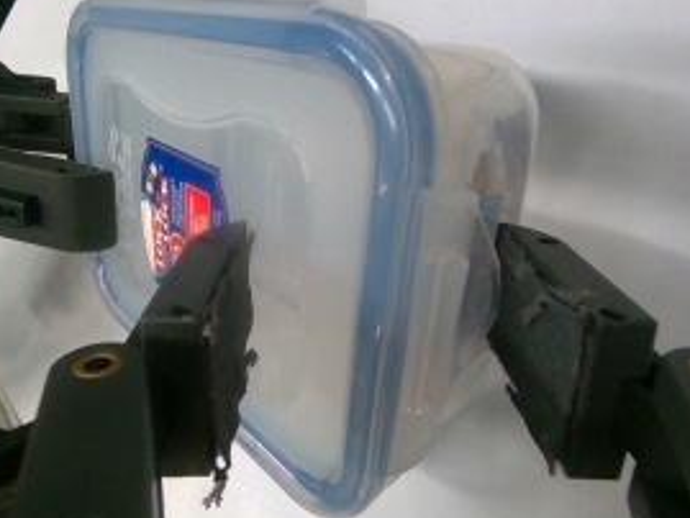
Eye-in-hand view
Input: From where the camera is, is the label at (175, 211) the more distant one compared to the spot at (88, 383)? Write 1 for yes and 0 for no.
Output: 1
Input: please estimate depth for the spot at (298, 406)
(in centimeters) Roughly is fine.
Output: Around 9 cm.
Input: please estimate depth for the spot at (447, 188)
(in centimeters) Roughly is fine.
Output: Roughly 7 cm from the viewpoint.
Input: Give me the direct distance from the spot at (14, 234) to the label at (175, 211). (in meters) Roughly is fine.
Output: I'd say 0.06 m.
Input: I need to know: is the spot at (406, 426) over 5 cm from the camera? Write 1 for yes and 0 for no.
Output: 1
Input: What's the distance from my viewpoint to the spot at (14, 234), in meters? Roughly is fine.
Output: About 0.15 m.
